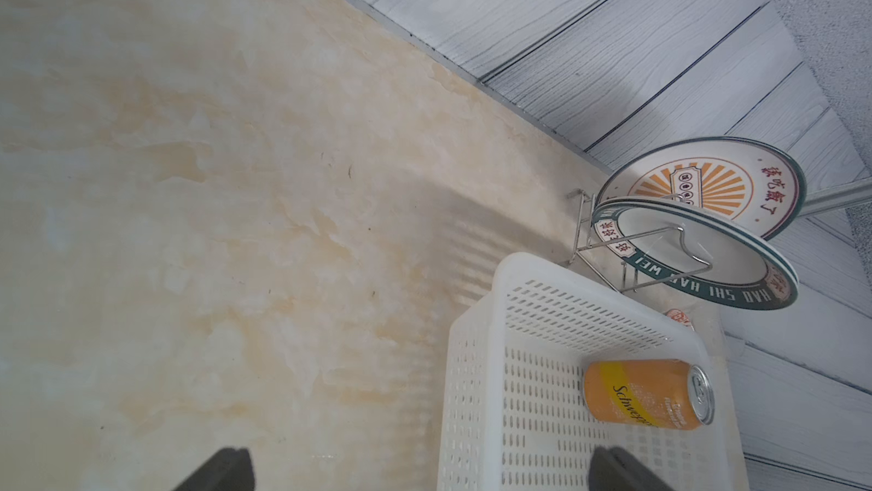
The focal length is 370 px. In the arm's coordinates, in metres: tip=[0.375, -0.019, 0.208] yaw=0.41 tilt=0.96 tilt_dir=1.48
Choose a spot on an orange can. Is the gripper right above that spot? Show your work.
Orange can: at (651, 392)
Where the gripper would land: (247, 412)
Gap right in the image ~ 0.357 m
Gap up in the image ~ 0.008 m
Image right, in the arm's axes = (cos(yaw), sin(yaw)) = (cos(0.41), sin(0.41)) = (0.917, 0.399)
Image up, in the arm's axes = (-sin(yaw), cos(yaw)) = (-0.399, 0.917)
Move = gap right * image right + gap up * image up = 0.357 * (0.917, 0.399) + 0.008 * (-0.399, 0.917) = (0.324, 0.150) m
New position = tip + move = (0.375, -0.019) + (0.324, 0.150) = (0.699, 0.131) m
Length of the move = sqrt(0.324**2 + 0.150**2) = 0.357 m
Lined up (within 0.02 m)? 0.357 >= 0.02, so no
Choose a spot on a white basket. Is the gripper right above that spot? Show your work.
White basket: at (523, 433)
Where the gripper would land: (247, 412)
Gap right in the image ~ 0.266 m
Gap up in the image ~ -0.028 m
Image right, in the arm's axes = (cos(yaw), sin(yaw)) = (cos(0.41), sin(0.41)) = (0.917, 0.399)
Image up, in the arm's axes = (-sin(yaw), cos(yaw)) = (-0.399, 0.917)
Move = gap right * image right + gap up * image up = 0.266 * (0.917, 0.399) + (-0.028) * (-0.399, 0.917) = (0.255, 0.080) m
New position = tip + move = (0.375, -0.019) + (0.255, 0.080) = (0.630, 0.061) m
Length of the move = sqrt(0.255**2 + 0.080**2) = 0.267 m
Lined up (within 0.02 m)? 0.267 >= 0.02, so no
